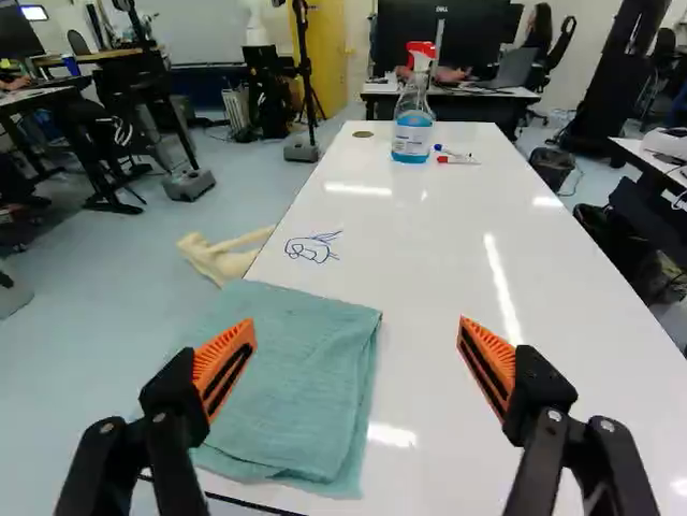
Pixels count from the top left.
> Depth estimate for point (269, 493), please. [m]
0.20 m.
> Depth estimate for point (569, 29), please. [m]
3.16 m.
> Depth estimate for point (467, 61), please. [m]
1.60 m.
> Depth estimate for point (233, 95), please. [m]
3.01 m.
